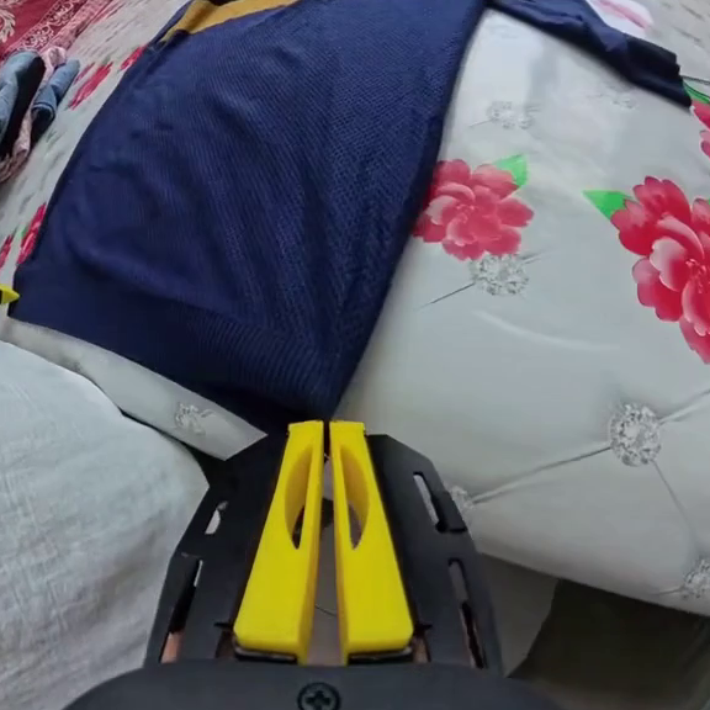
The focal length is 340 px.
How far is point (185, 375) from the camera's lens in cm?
22.5

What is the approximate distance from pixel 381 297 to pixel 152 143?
1.024ft

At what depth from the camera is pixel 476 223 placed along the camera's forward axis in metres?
0.20

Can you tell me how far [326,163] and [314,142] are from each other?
2.7cm

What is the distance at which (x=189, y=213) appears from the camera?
251 mm

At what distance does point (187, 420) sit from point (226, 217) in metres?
0.15

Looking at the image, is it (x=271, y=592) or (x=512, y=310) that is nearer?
(x=271, y=592)

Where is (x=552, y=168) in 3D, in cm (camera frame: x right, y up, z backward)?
(12.8, 12.5, -19.4)

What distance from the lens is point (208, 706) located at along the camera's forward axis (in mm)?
30

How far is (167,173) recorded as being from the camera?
0.898ft

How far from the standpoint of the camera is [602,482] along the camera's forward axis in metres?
0.14

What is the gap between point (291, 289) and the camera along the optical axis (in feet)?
0.68

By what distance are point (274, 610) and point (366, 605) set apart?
1.8cm

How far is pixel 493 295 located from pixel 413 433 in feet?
0.28

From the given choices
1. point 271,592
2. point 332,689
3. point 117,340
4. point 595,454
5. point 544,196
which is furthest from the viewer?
point 117,340

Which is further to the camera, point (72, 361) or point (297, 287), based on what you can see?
point (72, 361)

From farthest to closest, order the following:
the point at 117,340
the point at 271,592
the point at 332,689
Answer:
the point at 117,340, the point at 271,592, the point at 332,689

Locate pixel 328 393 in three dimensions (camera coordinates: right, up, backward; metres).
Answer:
(-0.014, -0.021, -0.184)

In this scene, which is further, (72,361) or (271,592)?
(72,361)

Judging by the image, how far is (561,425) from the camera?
0.516 feet

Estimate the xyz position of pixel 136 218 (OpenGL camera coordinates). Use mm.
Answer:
(-194, 137, -273)

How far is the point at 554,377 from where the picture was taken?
0.17 m

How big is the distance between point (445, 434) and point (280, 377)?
0.10 m
